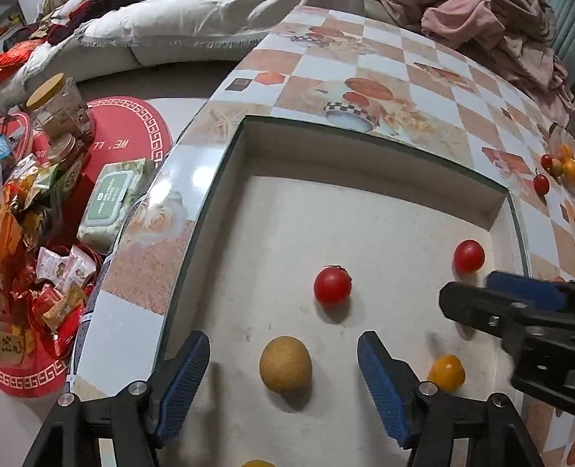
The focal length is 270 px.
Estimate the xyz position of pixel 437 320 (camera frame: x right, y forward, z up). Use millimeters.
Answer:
(93, 139, -51)

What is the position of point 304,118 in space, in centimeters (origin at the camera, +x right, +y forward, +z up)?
(1.5, 21.5, 10.0)

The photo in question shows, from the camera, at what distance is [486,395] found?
0.379 feet

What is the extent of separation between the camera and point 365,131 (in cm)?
21.3

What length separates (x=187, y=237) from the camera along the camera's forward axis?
0.529 feet

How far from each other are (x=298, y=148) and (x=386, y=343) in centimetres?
13.7

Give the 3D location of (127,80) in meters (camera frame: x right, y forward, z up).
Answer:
(-0.903, 1.142, 0.917)

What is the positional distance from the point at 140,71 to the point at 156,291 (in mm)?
1632

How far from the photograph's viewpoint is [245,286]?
144 mm

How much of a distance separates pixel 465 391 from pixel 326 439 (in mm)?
94

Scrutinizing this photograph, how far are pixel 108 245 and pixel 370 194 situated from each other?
0.337 metres

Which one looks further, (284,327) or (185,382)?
(284,327)

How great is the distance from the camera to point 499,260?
0.156 m

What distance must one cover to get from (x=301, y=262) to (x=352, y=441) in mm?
106

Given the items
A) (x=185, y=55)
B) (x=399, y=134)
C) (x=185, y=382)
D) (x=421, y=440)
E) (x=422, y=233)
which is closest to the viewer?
(x=421, y=440)

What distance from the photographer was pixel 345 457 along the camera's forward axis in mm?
101

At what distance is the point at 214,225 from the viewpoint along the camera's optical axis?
149mm

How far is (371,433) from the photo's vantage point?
0.352ft

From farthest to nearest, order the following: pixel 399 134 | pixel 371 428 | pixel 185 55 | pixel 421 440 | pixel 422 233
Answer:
pixel 185 55 → pixel 399 134 → pixel 422 233 → pixel 371 428 → pixel 421 440

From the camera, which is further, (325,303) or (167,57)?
(167,57)

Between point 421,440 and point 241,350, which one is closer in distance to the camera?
point 421,440

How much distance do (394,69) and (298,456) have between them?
15.60 inches

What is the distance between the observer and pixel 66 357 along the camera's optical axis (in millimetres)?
247
